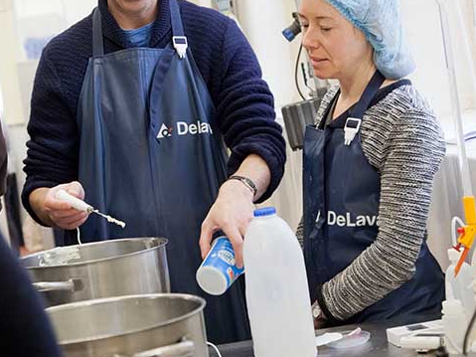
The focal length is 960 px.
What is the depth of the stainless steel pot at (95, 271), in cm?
135.6
